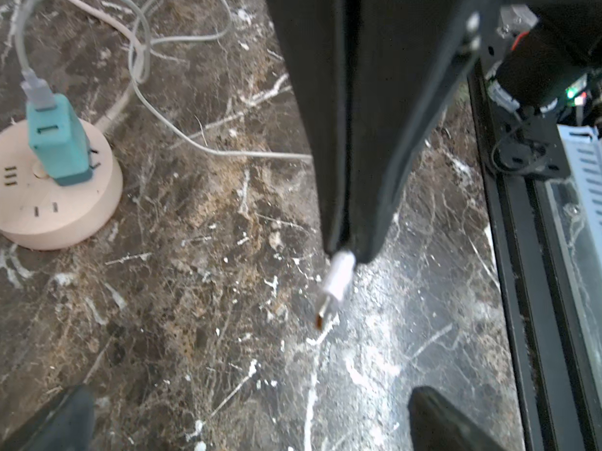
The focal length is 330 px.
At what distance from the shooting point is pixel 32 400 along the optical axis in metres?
0.189

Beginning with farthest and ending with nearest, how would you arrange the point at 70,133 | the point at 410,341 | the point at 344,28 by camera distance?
the point at 410,341, the point at 70,133, the point at 344,28

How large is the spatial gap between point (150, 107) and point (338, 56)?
271 mm

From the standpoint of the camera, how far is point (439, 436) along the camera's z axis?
3.46 inches

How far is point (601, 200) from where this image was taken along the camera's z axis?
0.360 metres

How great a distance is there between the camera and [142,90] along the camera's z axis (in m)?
0.300

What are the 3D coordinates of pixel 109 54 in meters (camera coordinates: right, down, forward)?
(-0.200, -0.167, 0.308)

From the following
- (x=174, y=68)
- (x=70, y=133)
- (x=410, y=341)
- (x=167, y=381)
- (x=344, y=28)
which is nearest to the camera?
(x=344, y=28)

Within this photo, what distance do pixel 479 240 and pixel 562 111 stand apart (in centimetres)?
19.3

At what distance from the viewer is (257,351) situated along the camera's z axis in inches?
9.25

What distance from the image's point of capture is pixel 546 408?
0.888ft

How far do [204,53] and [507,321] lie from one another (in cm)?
36.3

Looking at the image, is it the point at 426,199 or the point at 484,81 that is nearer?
the point at 426,199

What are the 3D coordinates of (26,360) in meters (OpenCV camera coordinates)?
(-0.185, 0.085, 0.195)

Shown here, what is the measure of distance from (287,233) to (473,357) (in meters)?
0.164

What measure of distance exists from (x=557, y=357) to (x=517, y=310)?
3.8cm

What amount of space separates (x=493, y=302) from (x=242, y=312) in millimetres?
203

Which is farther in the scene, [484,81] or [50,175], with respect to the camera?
[484,81]

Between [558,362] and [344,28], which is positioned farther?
[558,362]

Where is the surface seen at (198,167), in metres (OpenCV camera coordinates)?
(-0.093, -0.049, 0.281)

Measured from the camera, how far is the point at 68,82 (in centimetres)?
28.5

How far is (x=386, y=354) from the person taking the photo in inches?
10.14

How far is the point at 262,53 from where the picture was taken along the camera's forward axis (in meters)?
0.352
